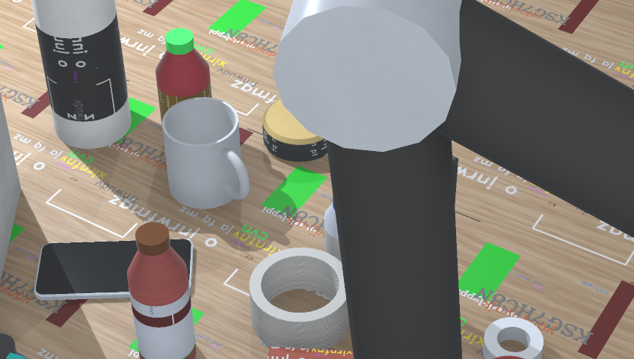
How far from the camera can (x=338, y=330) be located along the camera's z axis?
1.341 meters

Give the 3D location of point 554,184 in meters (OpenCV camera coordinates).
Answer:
(0.149, 0.003, 0.867)

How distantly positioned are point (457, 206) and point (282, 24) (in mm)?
386

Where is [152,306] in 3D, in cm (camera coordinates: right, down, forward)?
(-14.9, 11.5, 125.9)

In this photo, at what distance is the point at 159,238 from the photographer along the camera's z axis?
1.231 meters

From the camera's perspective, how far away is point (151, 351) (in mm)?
1304

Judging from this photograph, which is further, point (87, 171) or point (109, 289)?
point (87, 171)

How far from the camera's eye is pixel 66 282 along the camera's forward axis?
1.405 metres

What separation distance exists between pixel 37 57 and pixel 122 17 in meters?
0.125

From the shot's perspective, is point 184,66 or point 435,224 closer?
point 435,224

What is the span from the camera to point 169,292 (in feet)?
4.107

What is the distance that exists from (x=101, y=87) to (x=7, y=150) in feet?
0.425

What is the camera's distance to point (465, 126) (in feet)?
2.774

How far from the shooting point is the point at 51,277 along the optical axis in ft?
4.628

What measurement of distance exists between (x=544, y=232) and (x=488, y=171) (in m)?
0.109

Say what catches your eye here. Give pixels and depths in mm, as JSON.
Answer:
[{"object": "bottle", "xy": [160, 297], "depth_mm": 1252}]

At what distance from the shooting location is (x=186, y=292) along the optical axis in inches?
50.16

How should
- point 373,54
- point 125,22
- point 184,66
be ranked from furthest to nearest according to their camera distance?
point 125,22 → point 184,66 → point 373,54
